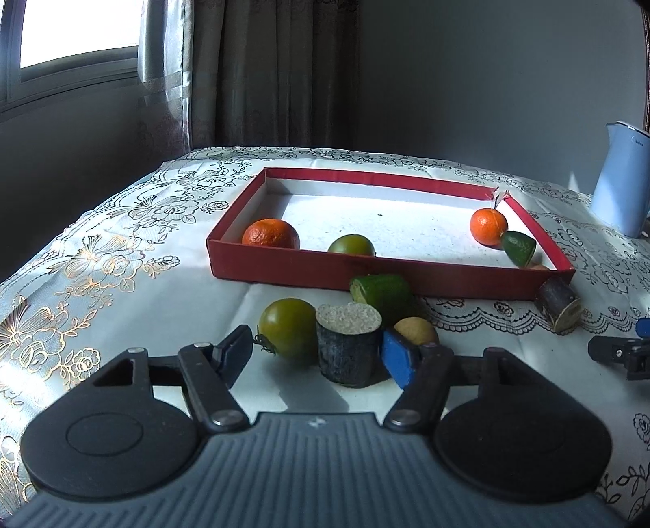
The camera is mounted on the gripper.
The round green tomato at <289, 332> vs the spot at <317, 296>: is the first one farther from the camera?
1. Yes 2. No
2
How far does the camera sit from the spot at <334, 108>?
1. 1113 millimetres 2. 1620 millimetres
1
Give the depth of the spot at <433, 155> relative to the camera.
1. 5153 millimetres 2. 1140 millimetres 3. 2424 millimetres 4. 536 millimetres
2
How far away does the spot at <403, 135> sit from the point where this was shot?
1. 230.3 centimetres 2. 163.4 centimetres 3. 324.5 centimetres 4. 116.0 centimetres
4
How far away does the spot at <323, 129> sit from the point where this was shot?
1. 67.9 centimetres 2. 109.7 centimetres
2
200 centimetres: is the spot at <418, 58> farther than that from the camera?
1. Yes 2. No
2
